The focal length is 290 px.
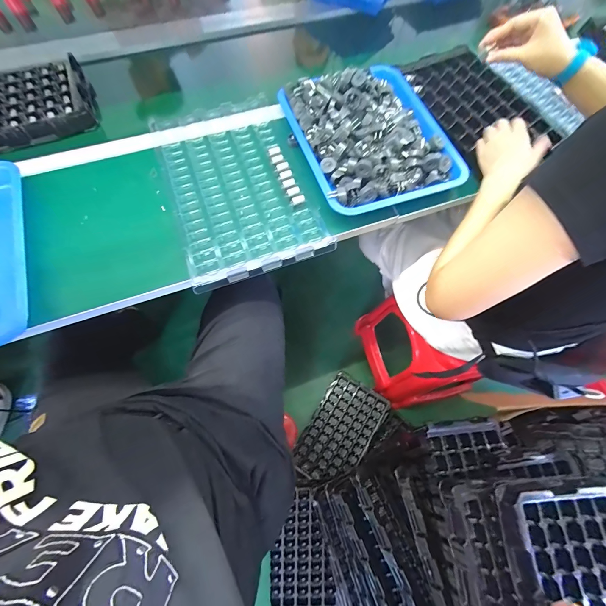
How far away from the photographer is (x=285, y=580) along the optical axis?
84.7cm

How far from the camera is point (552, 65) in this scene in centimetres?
48.3

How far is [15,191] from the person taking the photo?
1.644ft

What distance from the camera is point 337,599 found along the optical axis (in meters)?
0.845

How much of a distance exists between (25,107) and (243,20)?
1.730 ft

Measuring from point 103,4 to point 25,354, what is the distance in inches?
48.27

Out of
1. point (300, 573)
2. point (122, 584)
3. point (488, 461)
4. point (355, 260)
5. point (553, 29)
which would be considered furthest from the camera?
point (355, 260)

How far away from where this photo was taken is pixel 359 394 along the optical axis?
1042mm

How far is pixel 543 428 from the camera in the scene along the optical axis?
65.9 cm

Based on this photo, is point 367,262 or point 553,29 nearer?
point 553,29

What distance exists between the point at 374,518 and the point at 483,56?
0.948 meters

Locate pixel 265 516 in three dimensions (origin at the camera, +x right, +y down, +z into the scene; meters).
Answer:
(-0.055, 0.312, 0.421)

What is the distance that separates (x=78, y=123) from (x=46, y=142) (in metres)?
0.068

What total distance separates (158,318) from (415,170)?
112.9 centimetres

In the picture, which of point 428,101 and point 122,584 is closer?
point 122,584

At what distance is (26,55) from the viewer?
2.166ft

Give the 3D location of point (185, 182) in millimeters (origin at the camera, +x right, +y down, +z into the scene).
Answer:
(-206, -211, 506)

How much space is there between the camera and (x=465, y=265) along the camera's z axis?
377mm

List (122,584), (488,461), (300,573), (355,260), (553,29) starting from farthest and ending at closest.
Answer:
(355,260)
(300,573)
(488,461)
(553,29)
(122,584)

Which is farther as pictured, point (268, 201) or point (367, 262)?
point (367, 262)

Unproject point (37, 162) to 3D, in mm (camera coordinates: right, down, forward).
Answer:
(-492, -261, 534)

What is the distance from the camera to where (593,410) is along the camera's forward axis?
712 mm

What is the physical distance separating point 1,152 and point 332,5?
0.831 meters
